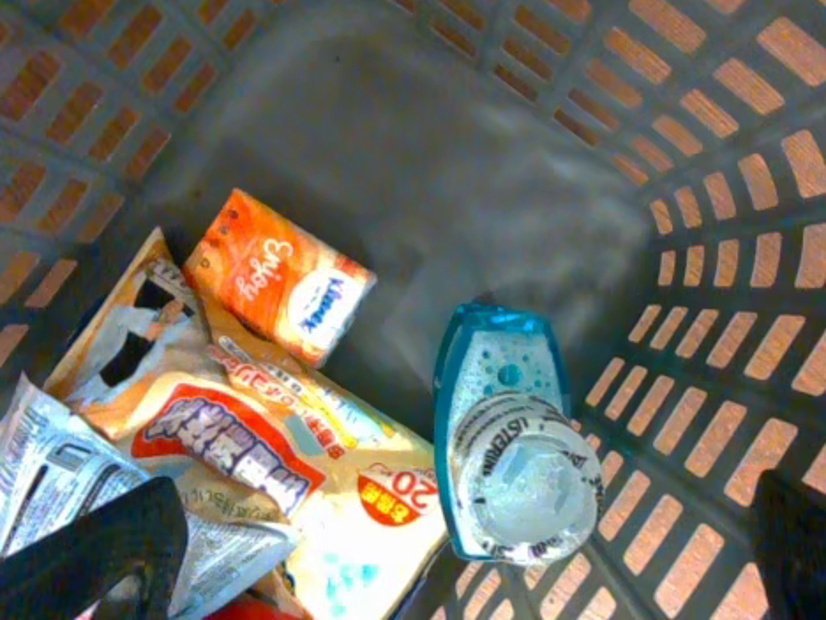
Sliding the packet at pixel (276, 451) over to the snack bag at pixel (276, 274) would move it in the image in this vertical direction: up.
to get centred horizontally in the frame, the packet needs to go right.
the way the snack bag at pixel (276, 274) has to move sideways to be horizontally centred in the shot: right.
